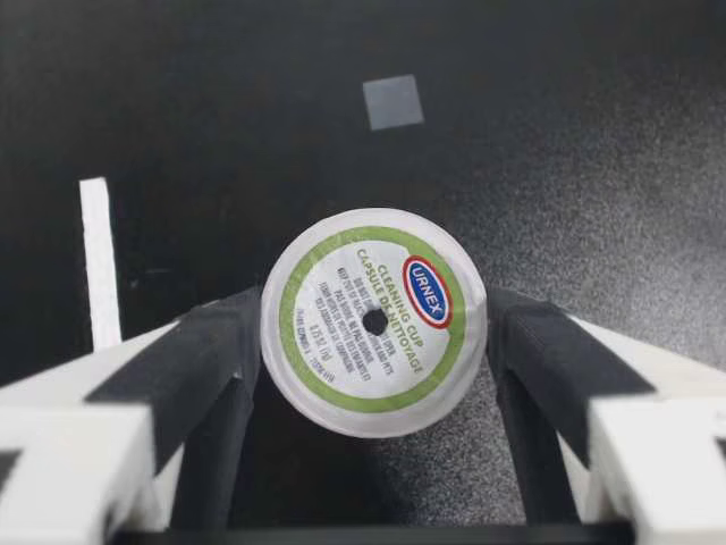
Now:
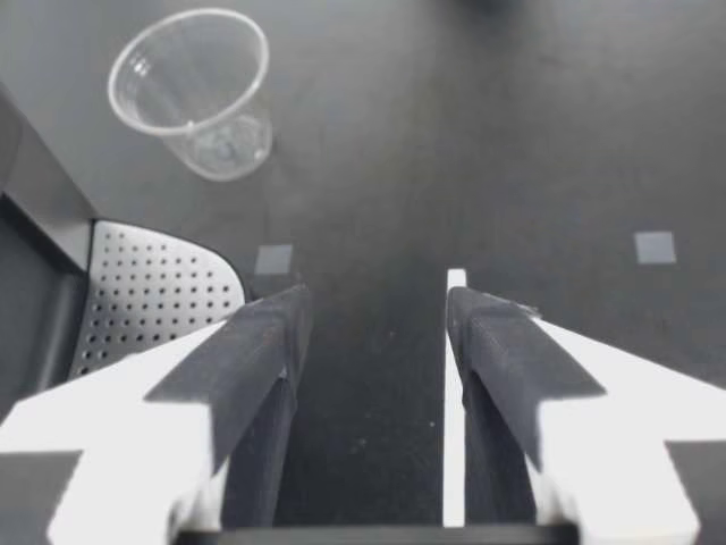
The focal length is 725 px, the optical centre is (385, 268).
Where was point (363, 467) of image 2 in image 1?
out of view
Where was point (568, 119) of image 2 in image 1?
out of view
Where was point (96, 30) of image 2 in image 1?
out of view
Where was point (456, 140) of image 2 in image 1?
out of view
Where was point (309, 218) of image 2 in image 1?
out of view
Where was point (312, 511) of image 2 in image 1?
out of view
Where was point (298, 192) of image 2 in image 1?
out of view
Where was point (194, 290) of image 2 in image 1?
out of view
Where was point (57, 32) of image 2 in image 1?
out of view
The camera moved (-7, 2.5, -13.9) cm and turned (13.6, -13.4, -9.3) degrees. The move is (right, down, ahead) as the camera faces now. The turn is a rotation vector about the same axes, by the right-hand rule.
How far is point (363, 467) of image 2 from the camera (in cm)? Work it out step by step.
In image 1: out of view, so can't triangulate
Estimated depth: about 35.4 cm
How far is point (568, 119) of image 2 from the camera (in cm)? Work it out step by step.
In image 1: out of view, so can't triangulate
Estimated depth: about 43.5 cm
